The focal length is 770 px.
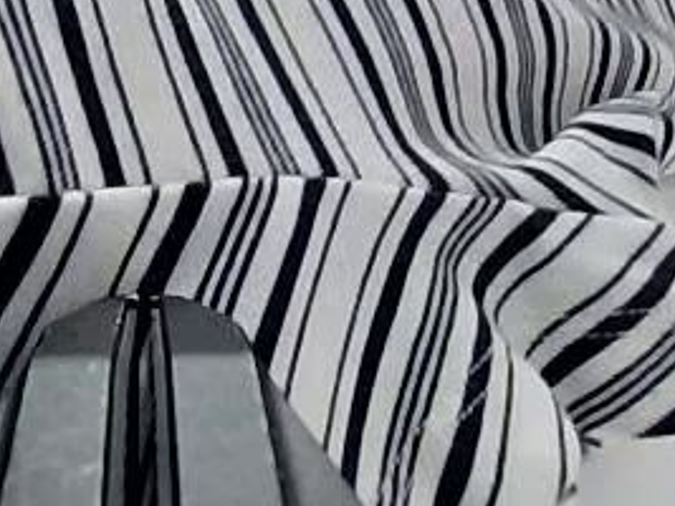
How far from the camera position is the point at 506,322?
6.10 inches

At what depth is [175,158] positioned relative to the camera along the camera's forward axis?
0.378 ft

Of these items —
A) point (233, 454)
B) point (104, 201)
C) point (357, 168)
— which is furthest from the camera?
point (357, 168)

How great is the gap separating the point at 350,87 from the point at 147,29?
0.046 m

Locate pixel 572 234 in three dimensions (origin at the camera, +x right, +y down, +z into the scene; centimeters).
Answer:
(4.3, -0.3, 16.0)

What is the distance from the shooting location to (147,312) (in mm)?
97

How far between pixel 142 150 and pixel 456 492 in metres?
0.076

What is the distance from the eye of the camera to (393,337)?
0.133 meters

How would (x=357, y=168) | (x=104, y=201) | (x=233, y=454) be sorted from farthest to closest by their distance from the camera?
1. (x=357, y=168)
2. (x=104, y=201)
3. (x=233, y=454)

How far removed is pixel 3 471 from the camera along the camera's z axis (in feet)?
0.208

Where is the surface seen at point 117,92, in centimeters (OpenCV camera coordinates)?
(-3.3, -2.4, 11.2)

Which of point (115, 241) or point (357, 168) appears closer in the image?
point (115, 241)

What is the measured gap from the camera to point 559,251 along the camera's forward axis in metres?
0.160

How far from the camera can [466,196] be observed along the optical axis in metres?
0.154

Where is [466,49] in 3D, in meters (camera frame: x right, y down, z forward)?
(0.028, -0.046, 0.185)

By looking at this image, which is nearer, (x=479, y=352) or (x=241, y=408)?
(x=241, y=408)

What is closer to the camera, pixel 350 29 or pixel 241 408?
pixel 241 408

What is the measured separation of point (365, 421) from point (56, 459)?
6.7cm

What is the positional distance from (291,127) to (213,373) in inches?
2.71

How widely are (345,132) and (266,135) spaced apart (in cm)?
2.0

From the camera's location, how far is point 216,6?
137 mm

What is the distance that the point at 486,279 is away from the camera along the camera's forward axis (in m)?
0.153
